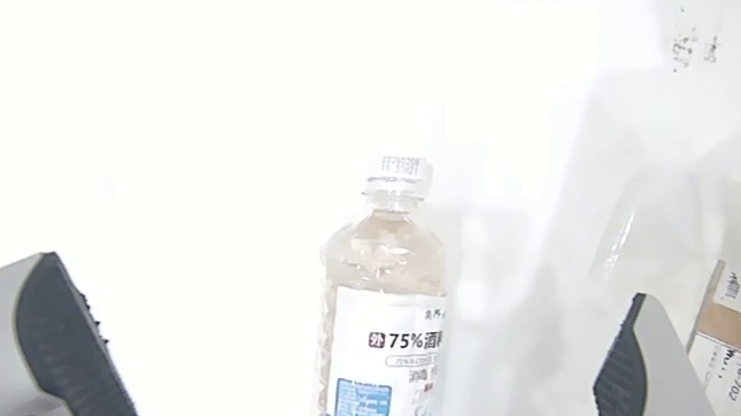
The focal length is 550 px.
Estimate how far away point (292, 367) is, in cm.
32.8
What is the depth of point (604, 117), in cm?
29.0
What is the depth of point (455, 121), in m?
0.296
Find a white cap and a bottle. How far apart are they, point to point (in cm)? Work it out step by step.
White cap: at (392, 172), depth ≈ 26.1 cm
Bottle: at (381, 266), depth ≈ 25.8 cm
Difference across the image ≈ 4.5 cm
Depth difference = 26.1 − 25.8 = 0.3 cm
Distance = √(difference across the image² + depth difference²) = √(4.5² + 0.3²) = 4.5 cm
